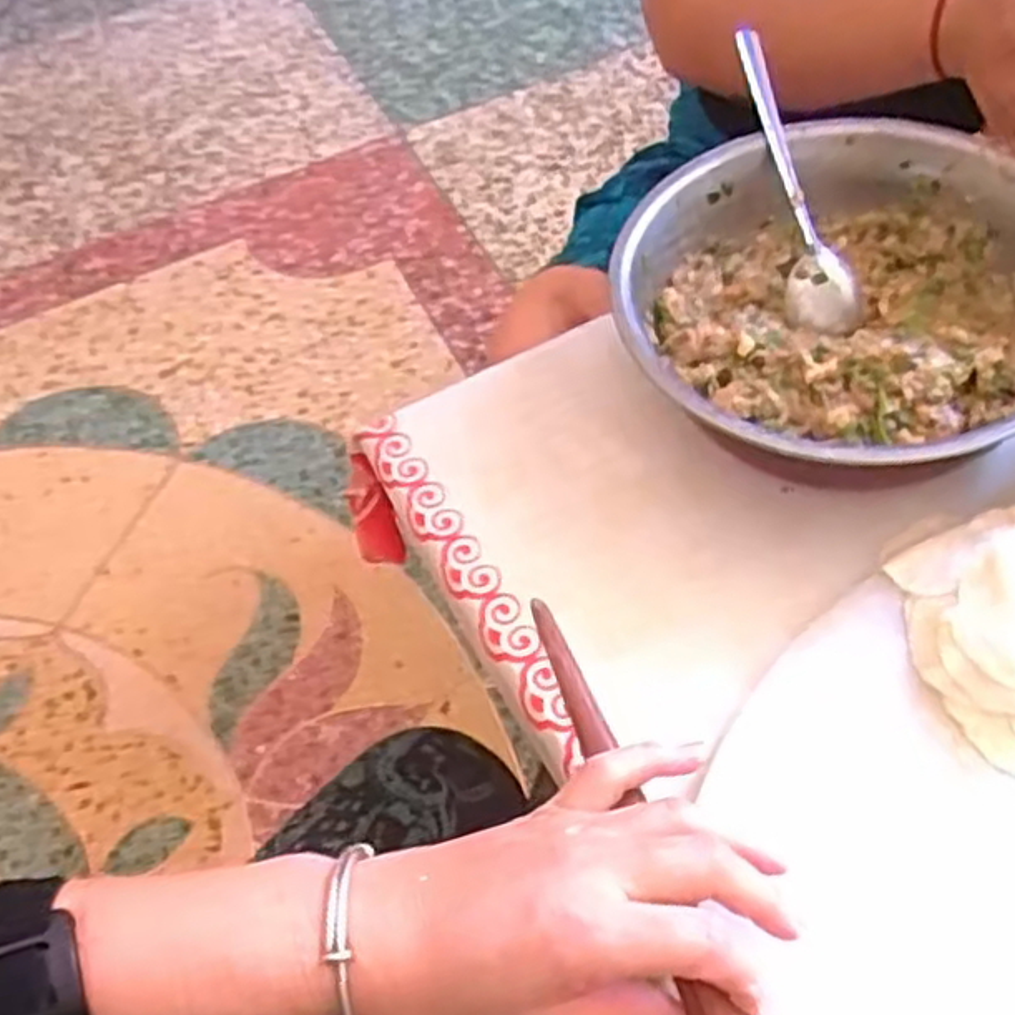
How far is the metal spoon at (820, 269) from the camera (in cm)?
57.7
